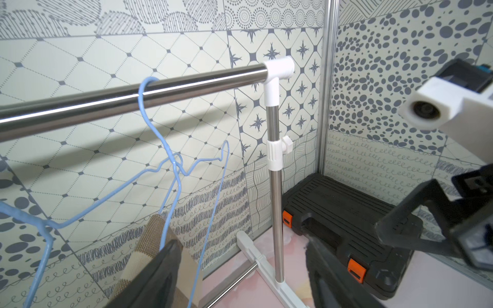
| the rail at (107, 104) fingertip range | 6 inches |
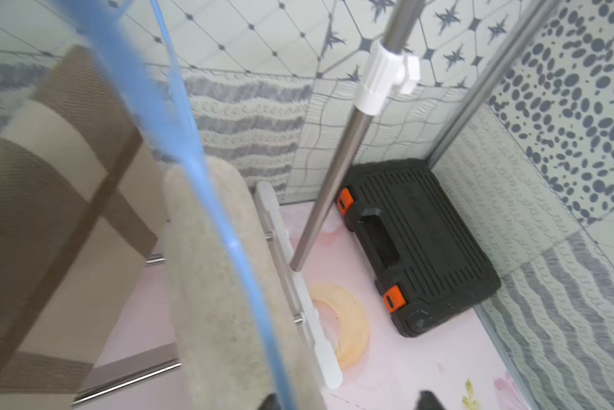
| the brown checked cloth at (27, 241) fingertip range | 10 inches |
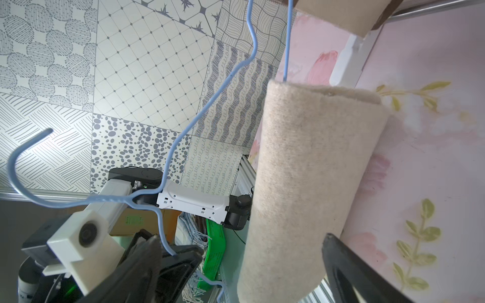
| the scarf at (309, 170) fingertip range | 4 inches |
